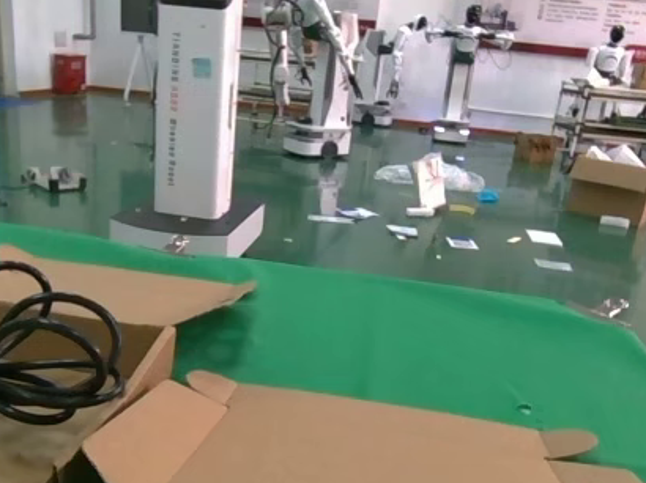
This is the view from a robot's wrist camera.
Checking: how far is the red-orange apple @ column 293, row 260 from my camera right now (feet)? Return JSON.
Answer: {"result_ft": null}
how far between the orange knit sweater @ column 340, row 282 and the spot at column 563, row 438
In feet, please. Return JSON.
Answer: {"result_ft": null}
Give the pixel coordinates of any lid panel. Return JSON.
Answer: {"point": [377, 480]}
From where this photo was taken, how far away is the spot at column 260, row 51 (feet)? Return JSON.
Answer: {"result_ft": 20.9}
